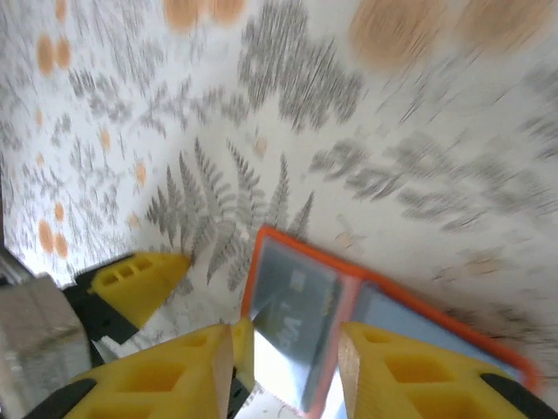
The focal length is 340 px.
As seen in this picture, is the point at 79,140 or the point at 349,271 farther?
the point at 79,140

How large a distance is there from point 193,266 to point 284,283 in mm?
87

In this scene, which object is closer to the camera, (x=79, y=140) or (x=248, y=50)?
(x=248, y=50)

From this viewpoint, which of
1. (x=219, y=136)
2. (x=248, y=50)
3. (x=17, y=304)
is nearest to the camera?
(x=17, y=304)

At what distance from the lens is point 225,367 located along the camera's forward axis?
8.5 centimetres

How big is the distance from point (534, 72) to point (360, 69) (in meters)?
0.069

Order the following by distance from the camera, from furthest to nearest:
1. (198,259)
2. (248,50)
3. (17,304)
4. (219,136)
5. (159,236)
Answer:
(159,236) → (198,259) → (219,136) → (248,50) → (17,304)

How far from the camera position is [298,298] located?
190 millimetres

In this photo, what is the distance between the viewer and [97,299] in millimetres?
207

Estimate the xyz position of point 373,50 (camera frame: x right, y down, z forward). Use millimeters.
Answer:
(43, -73, 156)

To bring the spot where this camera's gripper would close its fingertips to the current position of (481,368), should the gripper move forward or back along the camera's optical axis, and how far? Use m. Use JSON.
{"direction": "back", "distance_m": 0.029}

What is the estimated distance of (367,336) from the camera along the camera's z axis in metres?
0.080

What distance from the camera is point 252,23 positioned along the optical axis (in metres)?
0.193

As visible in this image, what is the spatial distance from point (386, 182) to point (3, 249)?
0.585 m

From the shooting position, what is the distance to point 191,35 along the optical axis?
0.729 ft

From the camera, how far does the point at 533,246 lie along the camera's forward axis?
13.1cm

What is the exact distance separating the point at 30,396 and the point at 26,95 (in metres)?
0.375

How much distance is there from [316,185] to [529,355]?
0.119 m

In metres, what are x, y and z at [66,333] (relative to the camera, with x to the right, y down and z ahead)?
(-0.084, 0.048, 0.131)

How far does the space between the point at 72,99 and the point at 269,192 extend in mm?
248

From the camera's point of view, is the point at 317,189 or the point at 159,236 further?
the point at 159,236

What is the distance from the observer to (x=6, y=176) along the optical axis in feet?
1.491

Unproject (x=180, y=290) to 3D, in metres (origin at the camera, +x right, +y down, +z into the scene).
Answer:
(-0.079, 0.063, 0.265)

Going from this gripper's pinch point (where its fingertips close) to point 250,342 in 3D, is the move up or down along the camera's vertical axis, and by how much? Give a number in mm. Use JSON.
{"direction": "down", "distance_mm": 43}

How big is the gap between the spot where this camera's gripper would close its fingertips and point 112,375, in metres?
0.044

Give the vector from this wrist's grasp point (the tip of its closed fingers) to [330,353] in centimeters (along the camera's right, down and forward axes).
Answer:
(2.5, 4.2, 8.8)

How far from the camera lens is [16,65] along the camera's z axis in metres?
0.388
